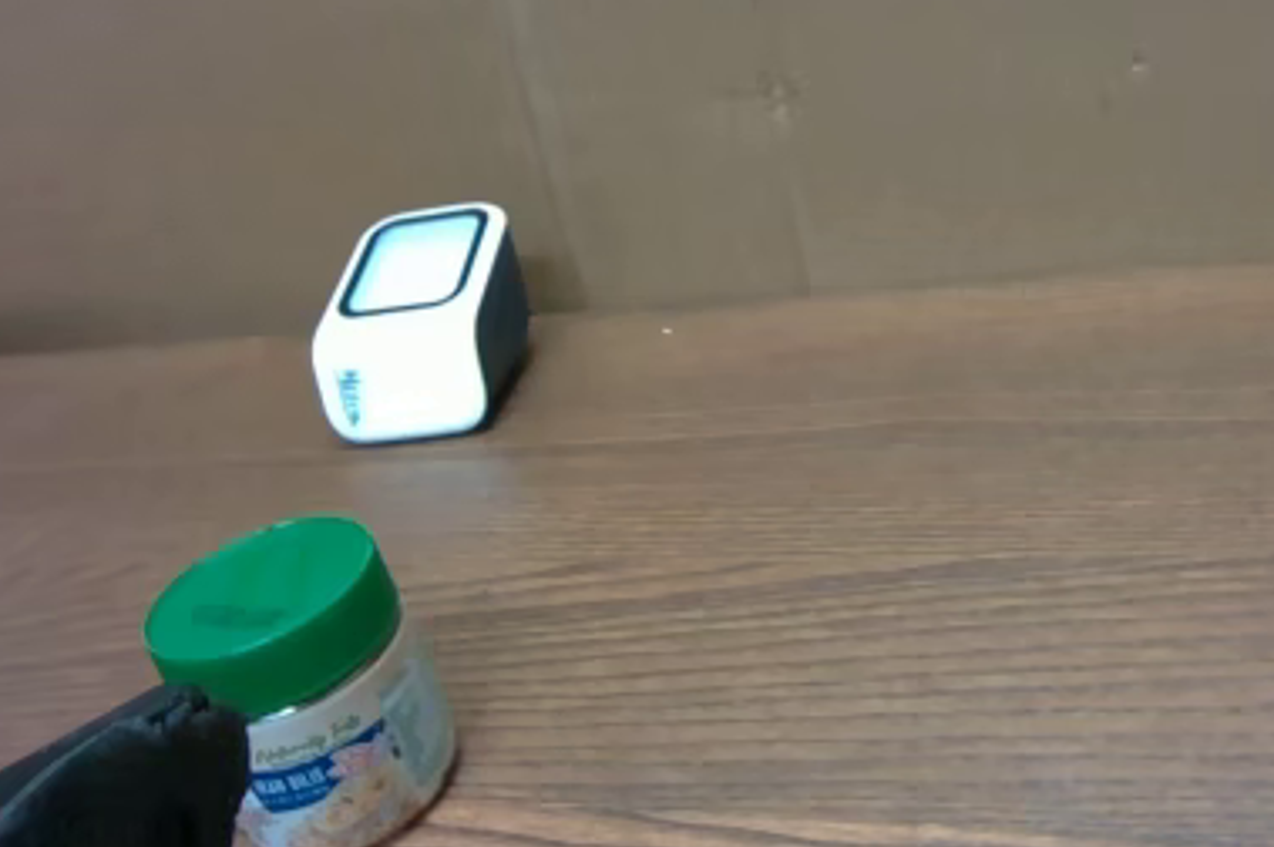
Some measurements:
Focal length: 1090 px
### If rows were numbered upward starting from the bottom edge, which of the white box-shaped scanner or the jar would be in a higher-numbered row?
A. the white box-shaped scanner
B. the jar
A

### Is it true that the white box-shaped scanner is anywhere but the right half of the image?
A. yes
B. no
A

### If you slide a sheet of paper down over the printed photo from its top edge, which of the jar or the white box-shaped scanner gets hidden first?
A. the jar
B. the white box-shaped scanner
B

